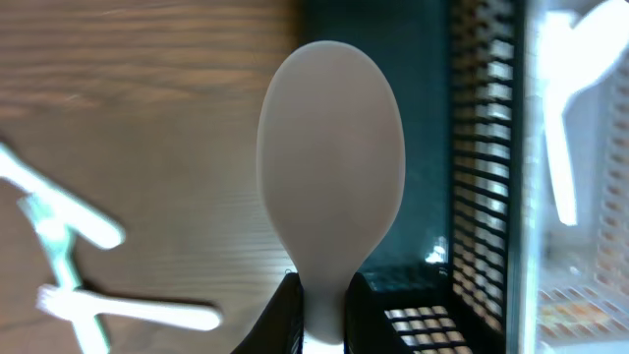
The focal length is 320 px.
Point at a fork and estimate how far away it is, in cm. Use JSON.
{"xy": [69, 304], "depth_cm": 28.8}
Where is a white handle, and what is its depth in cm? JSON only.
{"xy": [198, 318], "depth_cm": 29.3}
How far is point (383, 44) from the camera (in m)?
0.255
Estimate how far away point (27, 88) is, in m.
0.256
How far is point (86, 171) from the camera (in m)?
0.269
